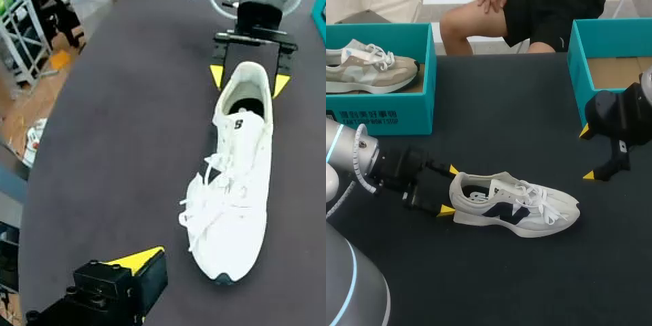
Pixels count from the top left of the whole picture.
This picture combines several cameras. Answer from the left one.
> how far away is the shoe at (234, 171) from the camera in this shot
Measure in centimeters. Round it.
The depth is 26 centimeters.
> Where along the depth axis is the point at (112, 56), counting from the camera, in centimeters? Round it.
The depth is 52 centimeters.
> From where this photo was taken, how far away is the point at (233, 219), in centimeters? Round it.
Approximately 25 centimeters.
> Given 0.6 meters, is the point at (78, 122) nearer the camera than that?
yes
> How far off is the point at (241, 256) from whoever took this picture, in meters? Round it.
I'd estimate 0.24 meters.
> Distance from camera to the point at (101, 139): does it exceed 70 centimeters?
no
